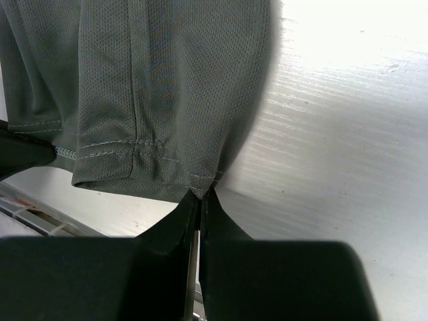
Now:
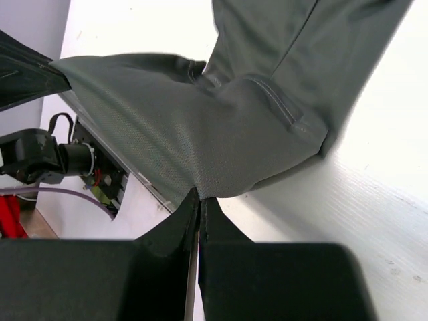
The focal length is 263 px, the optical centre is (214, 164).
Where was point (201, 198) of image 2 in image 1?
on the gripper
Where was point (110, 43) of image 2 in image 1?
out of view
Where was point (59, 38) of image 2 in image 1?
out of view
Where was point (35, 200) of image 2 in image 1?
out of view
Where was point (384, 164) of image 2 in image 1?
[405, 10]
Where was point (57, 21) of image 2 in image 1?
out of view
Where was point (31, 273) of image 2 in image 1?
on the gripper
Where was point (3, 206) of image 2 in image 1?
out of view
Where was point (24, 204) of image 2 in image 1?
out of view
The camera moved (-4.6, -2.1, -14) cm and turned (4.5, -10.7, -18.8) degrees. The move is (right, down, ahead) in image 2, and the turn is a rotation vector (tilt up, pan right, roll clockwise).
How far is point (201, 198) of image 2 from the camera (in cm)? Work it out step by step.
Same point in image 1: it moves with the camera, so can't triangulate
Estimated depth ≈ 12.2 cm
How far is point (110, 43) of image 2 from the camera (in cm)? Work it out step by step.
Same point in image 1: out of view, so can't triangulate
Estimated depth ≈ 48.9 cm
